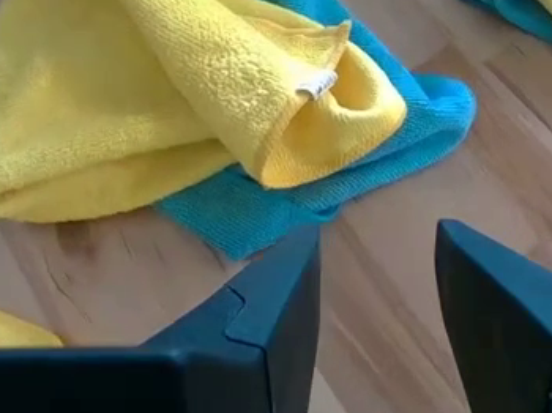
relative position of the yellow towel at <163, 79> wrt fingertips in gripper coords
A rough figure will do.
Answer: Left 92 mm, up 4 mm, forward 141 mm
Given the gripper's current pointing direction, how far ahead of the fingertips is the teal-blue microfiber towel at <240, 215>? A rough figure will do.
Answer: 136 mm
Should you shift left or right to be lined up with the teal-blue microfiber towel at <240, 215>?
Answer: Left
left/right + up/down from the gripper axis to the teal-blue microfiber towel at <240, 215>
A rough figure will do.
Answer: Left 59 mm, down 65 mm
